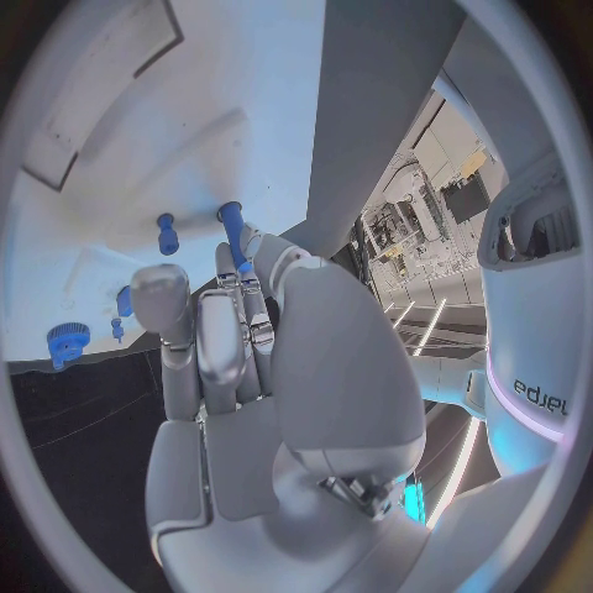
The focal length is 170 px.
Q1. Distance of the spot at 243,155 from the lens?
A1. 0.094 metres.

Q2. Measure the spot at 298,195 to the blue peg @ 230,227, straight line.
A2. 0.092 metres.

Q3. Please tell me the depth of the spot at 402,192 as seen from the camera.
A3. 1.963 metres.

Q4. what depth is the spot at 274,127 at
A4. 0.087 metres.

Q5. How far does the camera sit from the blue peg @ 230,227?
A5. 0.118 metres.

Q6. The spot at 351,140 closer than 0.3 metres to the lens? Reply YES or NO.
A6. YES.

Q7. Guess how far the spot at 298,195 is from the lens.
A7. 0.174 metres.

Q8. camera to the spot at 379,171 distance pls
A8. 0.217 metres.

